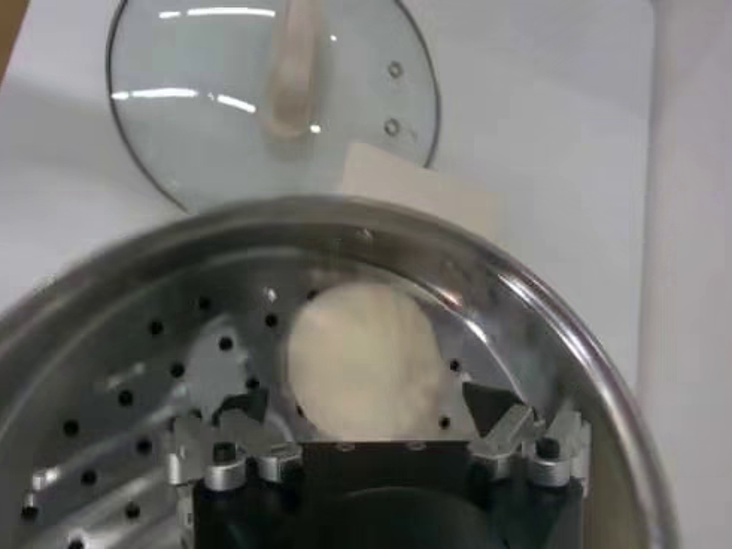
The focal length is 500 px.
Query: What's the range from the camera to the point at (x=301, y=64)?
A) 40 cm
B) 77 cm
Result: A
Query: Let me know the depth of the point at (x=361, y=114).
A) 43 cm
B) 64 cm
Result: A
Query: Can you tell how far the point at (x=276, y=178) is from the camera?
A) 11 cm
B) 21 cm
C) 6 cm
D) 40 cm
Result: D
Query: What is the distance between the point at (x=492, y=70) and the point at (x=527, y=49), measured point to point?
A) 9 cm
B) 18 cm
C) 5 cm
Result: C
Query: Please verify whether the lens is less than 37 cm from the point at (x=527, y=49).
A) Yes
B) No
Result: B
